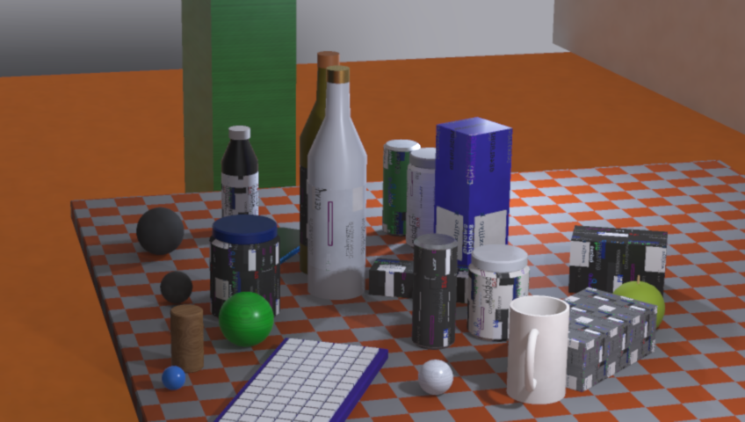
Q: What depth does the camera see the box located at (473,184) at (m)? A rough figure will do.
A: About 2.3 m
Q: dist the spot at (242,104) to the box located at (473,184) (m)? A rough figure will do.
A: About 1.1 m
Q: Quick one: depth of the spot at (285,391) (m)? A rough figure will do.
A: About 2.0 m
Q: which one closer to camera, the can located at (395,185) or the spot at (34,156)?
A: The can located at (395,185)
